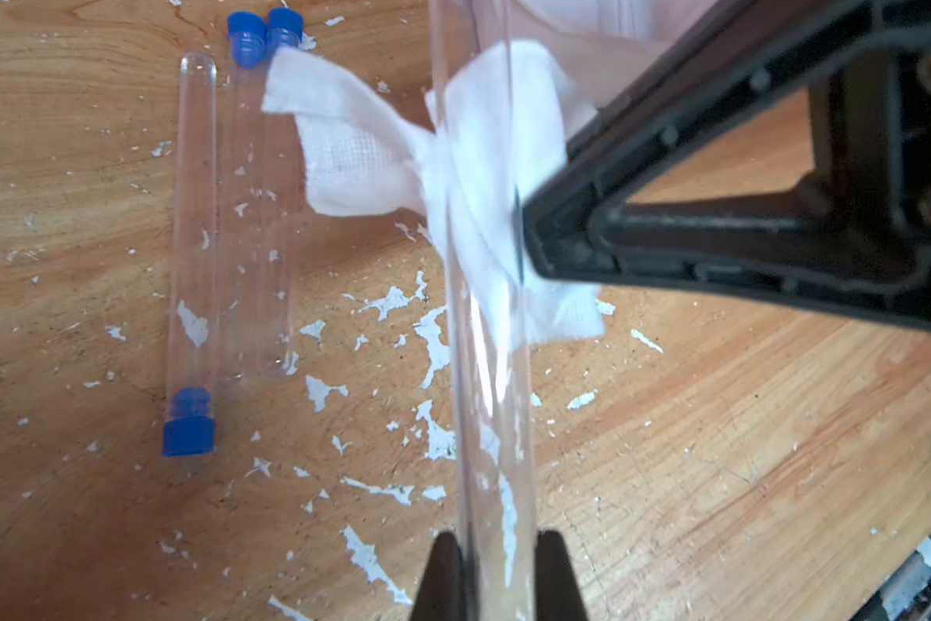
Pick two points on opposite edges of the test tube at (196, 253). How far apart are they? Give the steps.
Real span ≈ 16.6 cm
Opposite edges: (188, 455), (205, 52)
Apparent span = sqrt((205 - 188)^2 + (455 - 52)^2) = 403 px
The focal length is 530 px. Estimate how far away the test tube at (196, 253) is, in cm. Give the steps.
Distance from the camera = focal length * real span / apparent span = 530 * 16.6 / 403 = 21.8 cm
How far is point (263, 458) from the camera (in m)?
0.198
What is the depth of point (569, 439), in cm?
23.7
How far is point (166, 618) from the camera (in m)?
0.173
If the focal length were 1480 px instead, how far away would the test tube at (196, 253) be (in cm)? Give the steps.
Distance from the camera = focal length * real span / apparent span = 1480 * 16.6 / 403 = 61.0 cm
